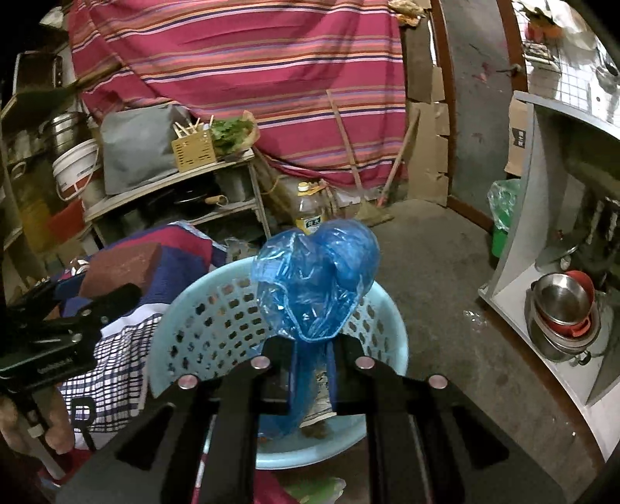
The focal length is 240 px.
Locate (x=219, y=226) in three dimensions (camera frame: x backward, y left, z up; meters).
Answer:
(-1.076, 0.433, 0.133)

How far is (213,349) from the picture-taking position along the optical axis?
0.288 metres

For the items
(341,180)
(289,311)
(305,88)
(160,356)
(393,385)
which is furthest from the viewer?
(341,180)

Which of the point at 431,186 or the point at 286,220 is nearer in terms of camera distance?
the point at 286,220

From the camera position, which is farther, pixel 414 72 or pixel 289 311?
pixel 414 72

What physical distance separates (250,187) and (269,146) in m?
0.420

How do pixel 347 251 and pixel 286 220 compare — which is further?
pixel 286 220

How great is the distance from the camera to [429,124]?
124.4cm

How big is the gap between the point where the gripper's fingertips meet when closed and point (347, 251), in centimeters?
4.8

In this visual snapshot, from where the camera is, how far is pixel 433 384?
0.203 feet

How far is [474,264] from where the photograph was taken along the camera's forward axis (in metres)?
0.965

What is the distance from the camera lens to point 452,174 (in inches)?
50.14

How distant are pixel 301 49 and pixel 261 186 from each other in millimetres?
784

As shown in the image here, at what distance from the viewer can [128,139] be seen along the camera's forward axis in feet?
2.160

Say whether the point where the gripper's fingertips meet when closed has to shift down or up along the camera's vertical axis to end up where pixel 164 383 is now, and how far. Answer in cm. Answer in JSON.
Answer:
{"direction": "down", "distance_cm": 8.1}

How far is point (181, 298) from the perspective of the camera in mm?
248

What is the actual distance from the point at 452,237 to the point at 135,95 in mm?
1839

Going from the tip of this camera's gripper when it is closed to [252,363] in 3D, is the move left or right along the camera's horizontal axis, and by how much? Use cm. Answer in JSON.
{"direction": "left", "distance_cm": 2.2}

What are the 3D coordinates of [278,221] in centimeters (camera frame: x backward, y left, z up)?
(-127.2, 17.3, 17.9)

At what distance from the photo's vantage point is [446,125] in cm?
114.4

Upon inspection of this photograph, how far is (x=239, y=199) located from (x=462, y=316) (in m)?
0.976

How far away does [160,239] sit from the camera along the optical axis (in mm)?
431

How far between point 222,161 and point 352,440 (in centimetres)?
86.3

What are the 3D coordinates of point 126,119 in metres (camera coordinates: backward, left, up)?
(-0.635, 0.750, 0.551)

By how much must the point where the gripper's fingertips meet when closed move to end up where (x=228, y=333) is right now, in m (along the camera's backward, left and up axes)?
(-0.187, 0.119, -0.077)

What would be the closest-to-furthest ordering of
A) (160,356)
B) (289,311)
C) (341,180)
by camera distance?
(289,311) < (160,356) < (341,180)

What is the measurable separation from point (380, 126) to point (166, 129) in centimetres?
115.7
